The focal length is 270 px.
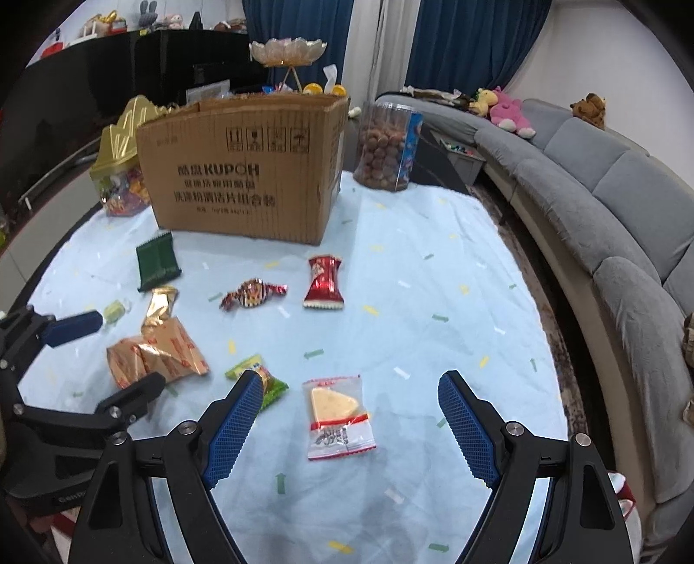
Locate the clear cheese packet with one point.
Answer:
(336, 414)

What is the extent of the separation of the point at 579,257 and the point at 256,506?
0.937 meters

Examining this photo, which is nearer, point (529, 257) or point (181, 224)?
point (181, 224)

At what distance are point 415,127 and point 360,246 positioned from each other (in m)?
0.218

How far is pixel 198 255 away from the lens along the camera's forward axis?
0.868 ft

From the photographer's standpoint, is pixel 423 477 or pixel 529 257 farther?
pixel 529 257

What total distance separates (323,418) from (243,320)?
0.109 m

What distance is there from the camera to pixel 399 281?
0.267m

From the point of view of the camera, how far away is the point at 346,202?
1.194 ft

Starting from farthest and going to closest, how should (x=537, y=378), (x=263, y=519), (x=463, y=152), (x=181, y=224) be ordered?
(x=463, y=152)
(x=181, y=224)
(x=537, y=378)
(x=263, y=519)

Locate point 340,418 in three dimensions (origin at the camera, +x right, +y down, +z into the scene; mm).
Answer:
(-7, 79, 163)

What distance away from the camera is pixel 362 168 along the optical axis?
1.296 feet

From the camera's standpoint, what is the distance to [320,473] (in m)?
0.143

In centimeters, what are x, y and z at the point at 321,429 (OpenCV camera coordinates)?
(-1.9, 8.5, 15.7)

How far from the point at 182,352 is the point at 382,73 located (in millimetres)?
2747

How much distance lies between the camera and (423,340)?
221mm

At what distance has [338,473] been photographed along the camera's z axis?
14.4 cm

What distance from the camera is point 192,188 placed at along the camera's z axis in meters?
0.241
